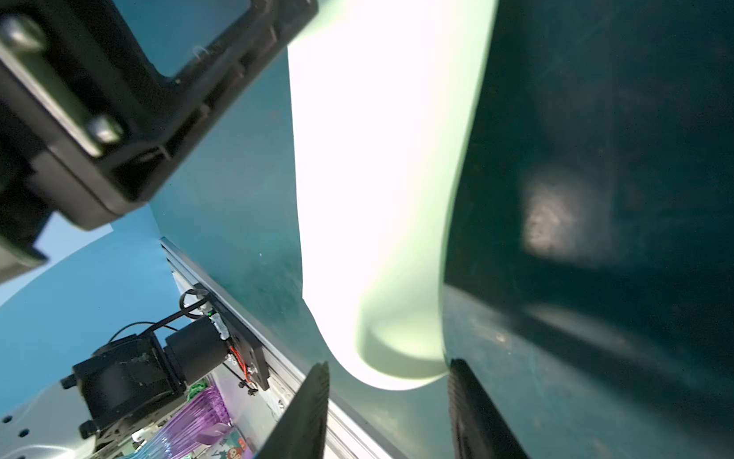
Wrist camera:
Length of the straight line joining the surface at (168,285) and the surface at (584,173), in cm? 75.0
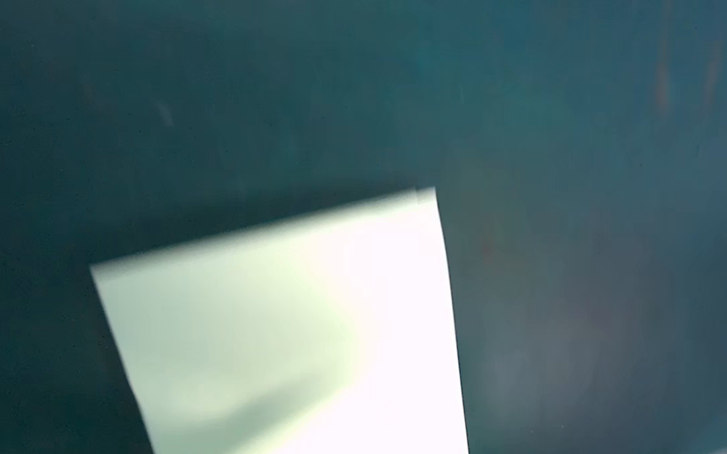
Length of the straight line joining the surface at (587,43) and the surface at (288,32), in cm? 13.2
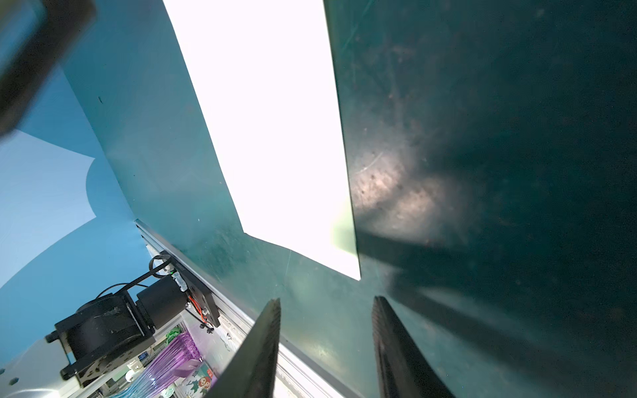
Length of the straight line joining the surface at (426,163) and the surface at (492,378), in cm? 8.2
